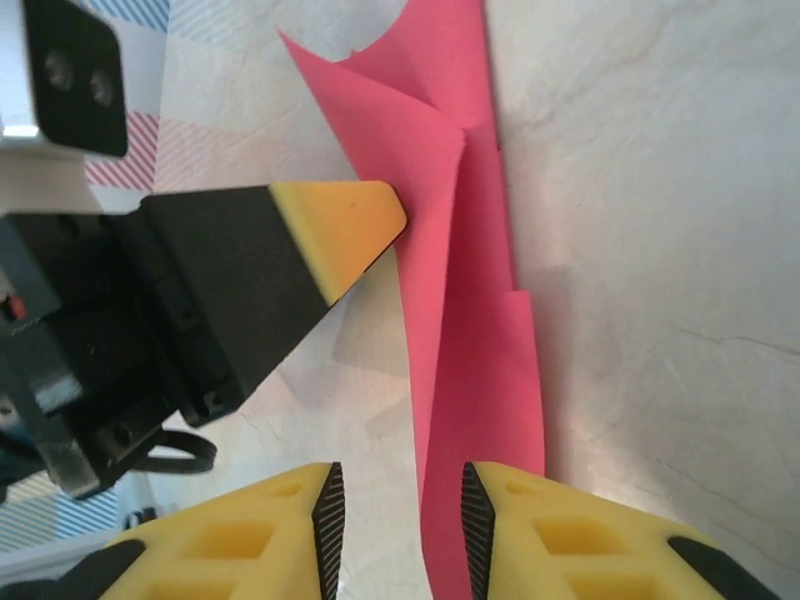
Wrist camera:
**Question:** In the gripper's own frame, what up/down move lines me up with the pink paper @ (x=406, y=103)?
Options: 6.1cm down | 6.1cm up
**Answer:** 6.1cm up

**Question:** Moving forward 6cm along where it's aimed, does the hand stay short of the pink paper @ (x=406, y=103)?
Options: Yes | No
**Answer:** Yes

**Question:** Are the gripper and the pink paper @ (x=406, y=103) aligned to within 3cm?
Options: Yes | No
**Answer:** No

